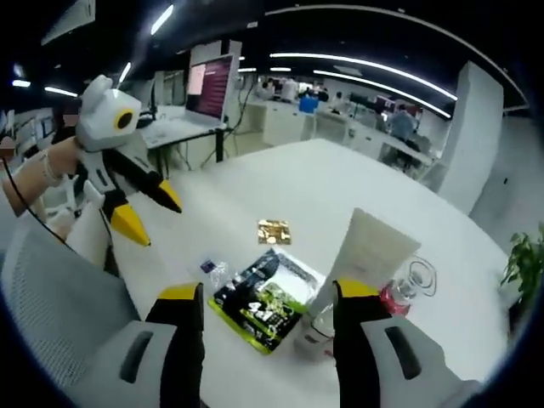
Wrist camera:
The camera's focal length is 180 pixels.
The surface at [159, 175] and the surface at [257, 167]: which one is nearer to the camera?
the surface at [159, 175]
What's the distance from my viewpoint to the surface at [223, 286]? Round it. Don't use digits.
twenty-five centimetres
Along the viewing direction, how far away is the surface at [171, 195]? Round it. Don't use digits.
twenty-two centimetres
